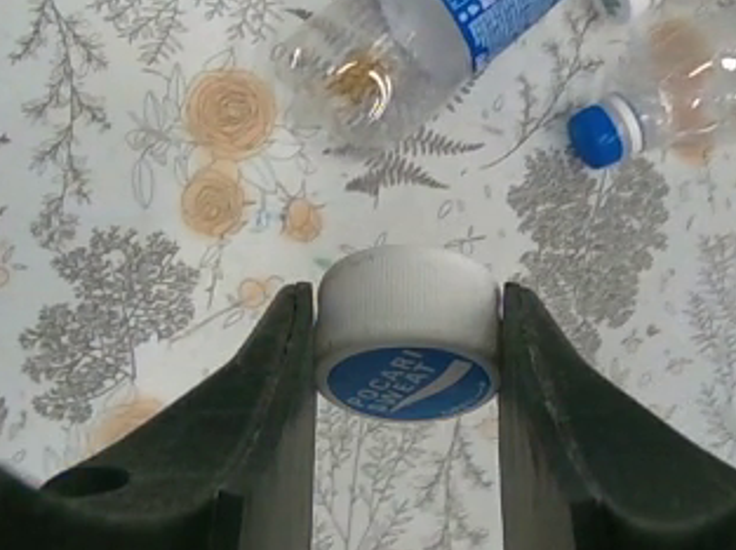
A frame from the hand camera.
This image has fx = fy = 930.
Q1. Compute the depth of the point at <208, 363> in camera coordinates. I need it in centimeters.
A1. 40

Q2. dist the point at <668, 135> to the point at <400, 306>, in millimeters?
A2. 339

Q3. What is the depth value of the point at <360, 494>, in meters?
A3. 0.42

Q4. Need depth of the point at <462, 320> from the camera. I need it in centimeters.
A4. 13

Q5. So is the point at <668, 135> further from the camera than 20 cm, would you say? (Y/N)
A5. Y

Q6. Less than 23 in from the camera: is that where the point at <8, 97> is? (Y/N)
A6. Y

